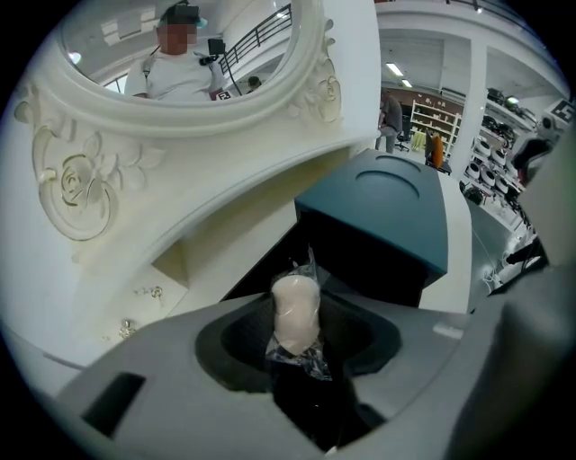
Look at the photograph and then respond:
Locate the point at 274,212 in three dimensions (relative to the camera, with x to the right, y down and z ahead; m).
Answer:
(-0.030, -0.032, 0.244)

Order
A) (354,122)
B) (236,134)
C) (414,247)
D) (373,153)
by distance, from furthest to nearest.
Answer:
(354,122) → (373,153) → (236,134) → (414,247)

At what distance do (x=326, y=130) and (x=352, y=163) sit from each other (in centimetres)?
22.2

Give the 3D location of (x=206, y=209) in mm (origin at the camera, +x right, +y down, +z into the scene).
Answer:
(-85, -20, 123)

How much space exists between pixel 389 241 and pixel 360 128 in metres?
0.62

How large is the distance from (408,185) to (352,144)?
6.43 inches

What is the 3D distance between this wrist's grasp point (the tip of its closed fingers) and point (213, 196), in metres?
0.13

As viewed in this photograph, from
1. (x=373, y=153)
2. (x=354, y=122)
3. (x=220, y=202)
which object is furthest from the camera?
(x=354, y=122)

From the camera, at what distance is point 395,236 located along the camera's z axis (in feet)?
0.31

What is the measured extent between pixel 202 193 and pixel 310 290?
0.15 meters

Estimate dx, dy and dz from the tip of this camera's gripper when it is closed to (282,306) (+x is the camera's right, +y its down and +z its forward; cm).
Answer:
(-1.5, 0.6, -1.3)

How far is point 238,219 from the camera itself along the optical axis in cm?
23.3

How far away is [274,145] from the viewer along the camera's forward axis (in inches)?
10.05

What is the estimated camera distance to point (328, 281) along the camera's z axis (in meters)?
0.15

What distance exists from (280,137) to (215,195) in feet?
0.68

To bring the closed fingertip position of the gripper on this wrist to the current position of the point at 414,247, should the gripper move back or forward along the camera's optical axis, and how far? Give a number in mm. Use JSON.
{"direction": "back", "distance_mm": 24}

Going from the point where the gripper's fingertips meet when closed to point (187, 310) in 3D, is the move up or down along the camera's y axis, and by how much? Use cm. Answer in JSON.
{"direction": "down", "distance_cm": 5.1}

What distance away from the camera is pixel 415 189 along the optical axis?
140mm

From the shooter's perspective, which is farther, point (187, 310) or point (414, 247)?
point (187, 310)

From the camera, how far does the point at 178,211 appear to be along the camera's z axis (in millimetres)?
123

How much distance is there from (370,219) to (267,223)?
16.1 centimetres

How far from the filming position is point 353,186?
0.15m

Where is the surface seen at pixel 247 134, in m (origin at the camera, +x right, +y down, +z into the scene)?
(-0.078, -0.172, 0.209)

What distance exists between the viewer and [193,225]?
0.12 metres

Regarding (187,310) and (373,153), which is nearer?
(187,310)

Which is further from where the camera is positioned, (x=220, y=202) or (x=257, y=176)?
(x=257, y=176)

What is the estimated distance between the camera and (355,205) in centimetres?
12.5
